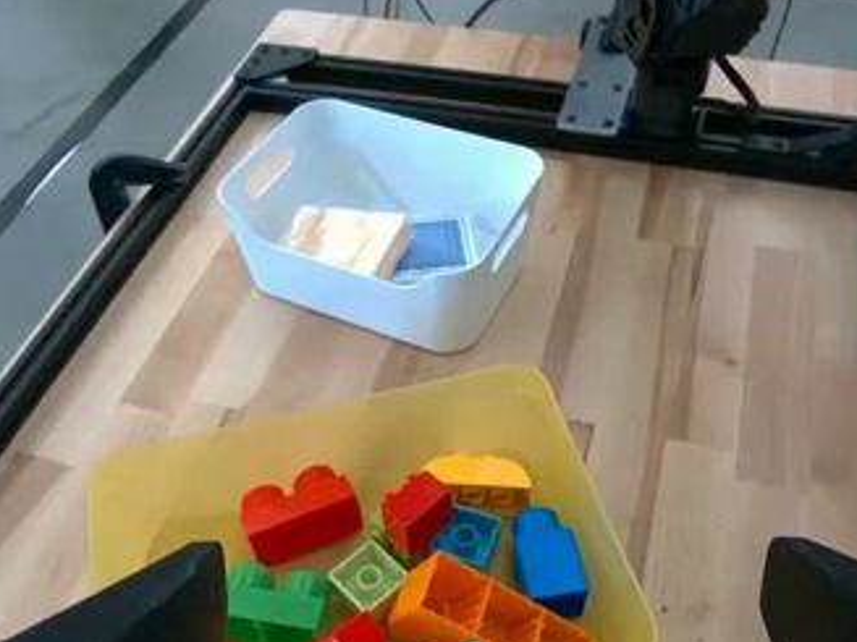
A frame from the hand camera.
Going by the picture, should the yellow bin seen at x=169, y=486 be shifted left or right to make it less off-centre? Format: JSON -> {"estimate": "right"}
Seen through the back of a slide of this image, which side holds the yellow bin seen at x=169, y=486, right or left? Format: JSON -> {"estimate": "right"}
